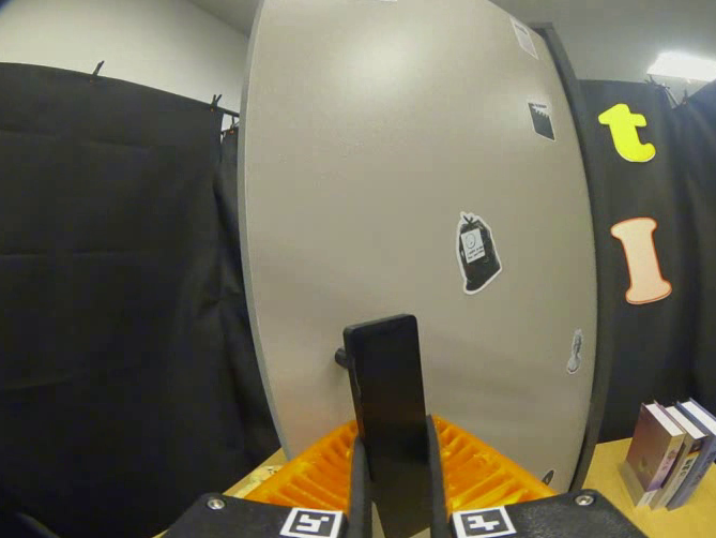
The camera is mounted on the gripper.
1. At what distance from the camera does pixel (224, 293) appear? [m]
About 1.110 meters.
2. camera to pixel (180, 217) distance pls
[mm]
It's about 1097 millimeters away.
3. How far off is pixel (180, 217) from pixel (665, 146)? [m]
Around 2.155 meters, point to point.
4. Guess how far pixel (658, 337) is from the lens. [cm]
Maybe 99.5 centimeters.
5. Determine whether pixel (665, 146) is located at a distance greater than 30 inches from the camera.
Yes.
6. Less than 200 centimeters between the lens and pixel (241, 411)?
Yes.
